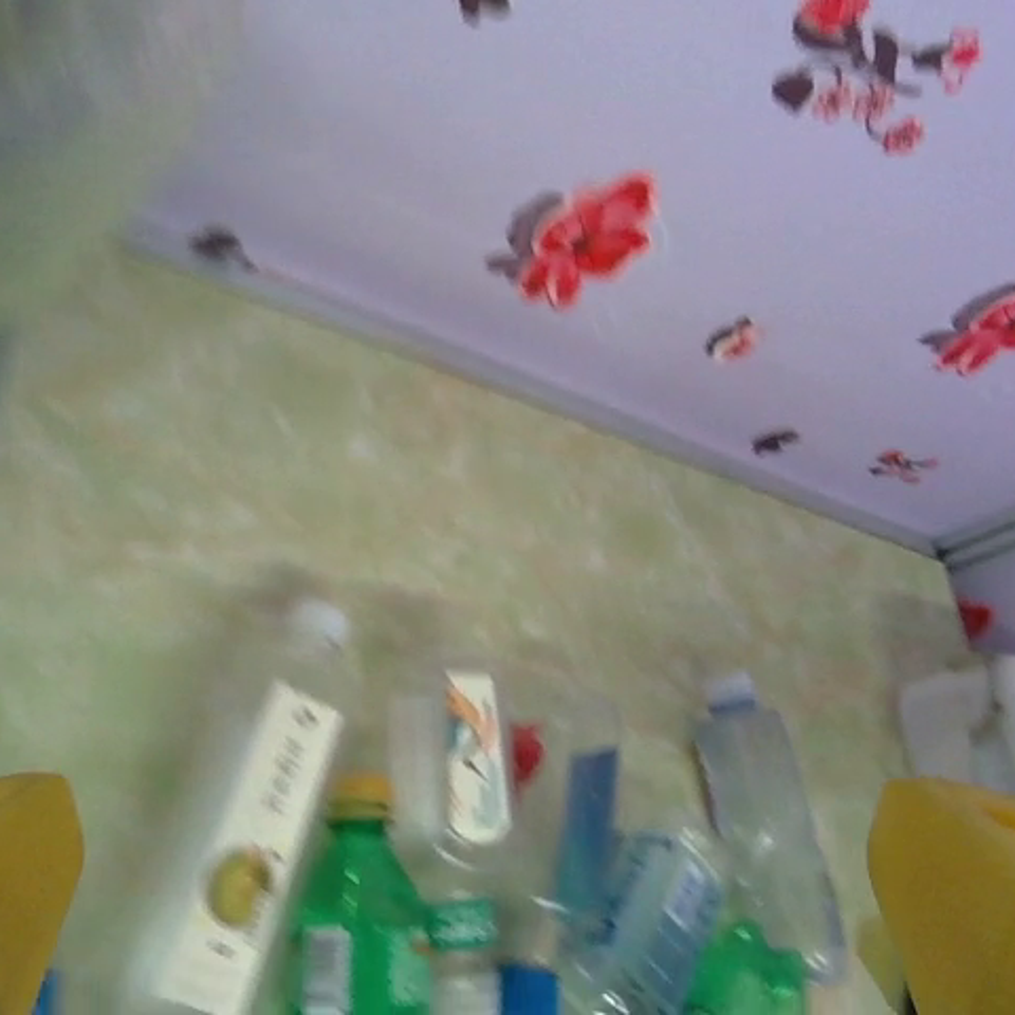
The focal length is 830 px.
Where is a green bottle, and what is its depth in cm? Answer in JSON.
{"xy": [362, 950], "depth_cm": 32.9}
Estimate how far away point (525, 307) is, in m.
0.589
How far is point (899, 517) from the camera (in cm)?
84.1
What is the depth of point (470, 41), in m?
0.424
